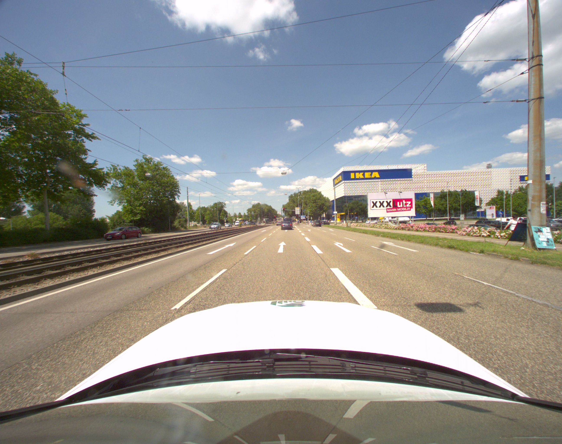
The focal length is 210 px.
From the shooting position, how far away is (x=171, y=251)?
453 inches

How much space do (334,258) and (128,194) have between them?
1642 inches

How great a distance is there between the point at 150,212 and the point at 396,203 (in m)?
46.3

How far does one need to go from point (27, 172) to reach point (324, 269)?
102ft

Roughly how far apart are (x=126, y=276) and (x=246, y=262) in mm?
3583

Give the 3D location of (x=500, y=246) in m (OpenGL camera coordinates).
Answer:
(9.43, -1.10, -9.18)

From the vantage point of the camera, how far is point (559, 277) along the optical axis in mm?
5275

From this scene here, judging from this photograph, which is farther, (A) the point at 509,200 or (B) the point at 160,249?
(A) the point at 509,200

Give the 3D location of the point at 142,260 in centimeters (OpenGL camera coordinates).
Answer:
(-554, -151, -818)

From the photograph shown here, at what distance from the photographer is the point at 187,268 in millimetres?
7007

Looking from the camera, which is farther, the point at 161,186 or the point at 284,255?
the point at 161,186

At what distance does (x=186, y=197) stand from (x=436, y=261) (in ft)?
211

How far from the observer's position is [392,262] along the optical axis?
24.1 feet

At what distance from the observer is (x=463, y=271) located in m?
6.04

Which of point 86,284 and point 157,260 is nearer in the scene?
point 86,284

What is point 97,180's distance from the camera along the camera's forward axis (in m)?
24.8

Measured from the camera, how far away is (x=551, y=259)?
661cm

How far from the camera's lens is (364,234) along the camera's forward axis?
825 inches

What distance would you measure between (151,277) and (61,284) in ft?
6.23

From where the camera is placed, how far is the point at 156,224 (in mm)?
42238

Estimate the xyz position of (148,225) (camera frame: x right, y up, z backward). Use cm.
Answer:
(-2674, -99, -4135)

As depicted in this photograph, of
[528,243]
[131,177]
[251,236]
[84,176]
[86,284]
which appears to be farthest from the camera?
[131,177]

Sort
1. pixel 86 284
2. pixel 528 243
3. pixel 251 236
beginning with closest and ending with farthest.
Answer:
pixel 86 284 < pixel 528 243 < pixel 251 236
